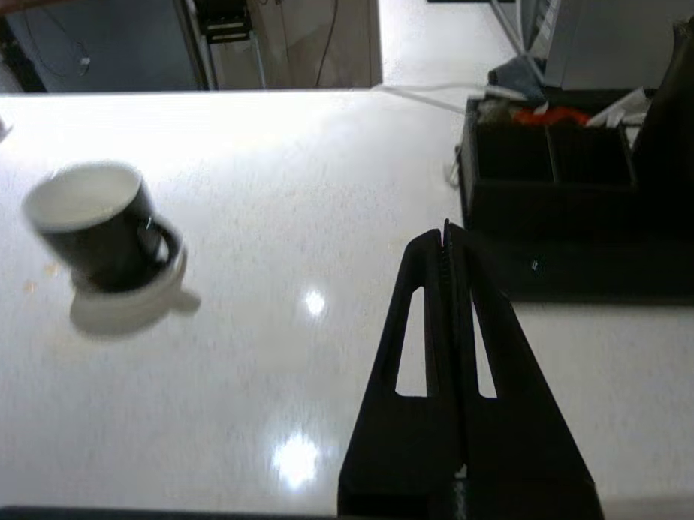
the cup at (89, 212) observed depth (m) = 0.375
the cup at (89, 212) max extent (m) = 0.114
camera range to the black divided organizer tray at (580, 253) (m) = 0.464
